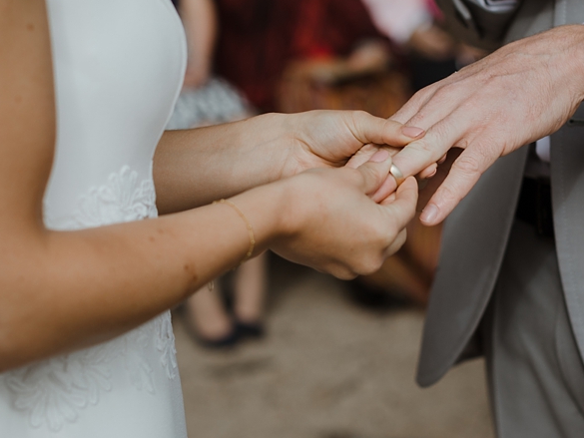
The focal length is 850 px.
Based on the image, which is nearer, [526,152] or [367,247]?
[367,247]

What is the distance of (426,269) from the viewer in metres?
3.95

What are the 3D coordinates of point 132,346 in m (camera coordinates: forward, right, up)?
(1.00, -0.18, -0.14)

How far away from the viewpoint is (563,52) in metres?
0.97

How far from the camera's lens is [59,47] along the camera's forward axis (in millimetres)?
840

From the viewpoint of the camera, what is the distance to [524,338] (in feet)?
4.15

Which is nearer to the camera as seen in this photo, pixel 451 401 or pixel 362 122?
pixel 362 122

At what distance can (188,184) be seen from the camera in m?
1.15

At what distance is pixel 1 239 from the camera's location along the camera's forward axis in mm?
742

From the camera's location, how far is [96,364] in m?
0.96

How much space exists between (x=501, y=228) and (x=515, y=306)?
0.14 meters

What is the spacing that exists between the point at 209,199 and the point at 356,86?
288 centimetres

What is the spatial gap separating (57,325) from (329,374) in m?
2.85

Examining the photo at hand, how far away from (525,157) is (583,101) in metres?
0.17

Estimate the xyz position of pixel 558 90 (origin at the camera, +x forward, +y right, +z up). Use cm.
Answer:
(95, 31, 15)

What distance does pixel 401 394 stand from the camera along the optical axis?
10.9 feet

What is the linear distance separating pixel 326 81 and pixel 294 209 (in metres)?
3.07

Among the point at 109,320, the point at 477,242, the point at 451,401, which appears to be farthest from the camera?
the point at 451,401

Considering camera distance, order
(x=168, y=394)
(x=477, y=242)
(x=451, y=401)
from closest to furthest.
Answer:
(x=168, y=394)
(x=477, y=242)
(x=451, y=401)

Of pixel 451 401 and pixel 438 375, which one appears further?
pixel 451 401

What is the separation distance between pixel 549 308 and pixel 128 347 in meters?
0.59

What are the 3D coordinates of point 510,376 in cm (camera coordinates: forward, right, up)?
(132, 34, -25)

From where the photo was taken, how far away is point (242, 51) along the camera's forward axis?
156 inches
